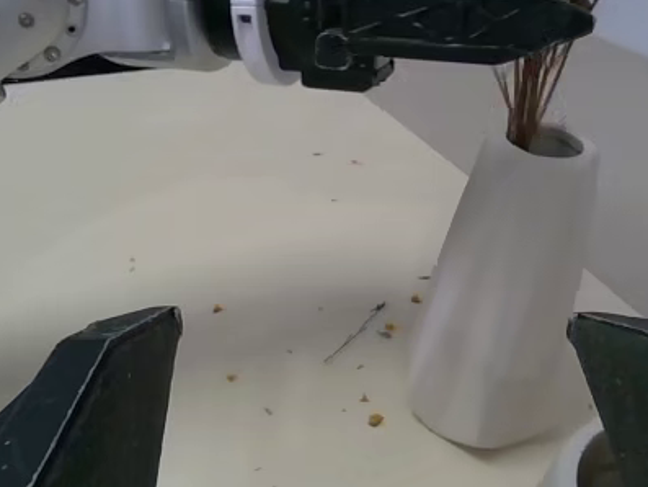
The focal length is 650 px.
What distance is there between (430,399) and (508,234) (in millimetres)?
93

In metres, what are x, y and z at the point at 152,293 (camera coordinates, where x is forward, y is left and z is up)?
(0.384, 0.102, -0.030)

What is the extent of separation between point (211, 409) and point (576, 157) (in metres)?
0.202

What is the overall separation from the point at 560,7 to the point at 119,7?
0.508 ft

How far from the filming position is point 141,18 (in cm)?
24.3

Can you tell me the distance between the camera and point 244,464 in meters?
0.290

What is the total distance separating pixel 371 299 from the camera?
39.3 centimetres

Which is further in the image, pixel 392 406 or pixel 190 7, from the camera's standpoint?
pixel 392 406

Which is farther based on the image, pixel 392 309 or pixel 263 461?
pixel 392 309

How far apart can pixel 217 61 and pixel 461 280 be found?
13.4cm

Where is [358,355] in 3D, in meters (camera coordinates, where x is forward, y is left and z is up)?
(0.353, -0.019, -0.062)

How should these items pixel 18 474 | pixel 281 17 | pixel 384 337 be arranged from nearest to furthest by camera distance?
1. pixel 18 474
2. pixel 281 17
3. pixel 384 337

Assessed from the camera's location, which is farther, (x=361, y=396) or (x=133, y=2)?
(x=361, y=396)

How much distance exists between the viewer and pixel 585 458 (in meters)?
0.137

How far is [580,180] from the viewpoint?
0.239 m

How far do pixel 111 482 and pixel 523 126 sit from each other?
0.687ft

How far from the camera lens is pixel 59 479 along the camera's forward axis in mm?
60

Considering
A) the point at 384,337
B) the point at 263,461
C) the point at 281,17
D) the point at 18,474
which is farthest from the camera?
the point at 384,337

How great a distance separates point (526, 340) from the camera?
0.884 ft

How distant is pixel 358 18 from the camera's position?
21.3 centimetres

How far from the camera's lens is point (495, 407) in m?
0.284

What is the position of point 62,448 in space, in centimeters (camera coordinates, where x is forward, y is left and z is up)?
(6.2, 2.5, -2.0)

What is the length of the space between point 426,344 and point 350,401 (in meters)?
0.057
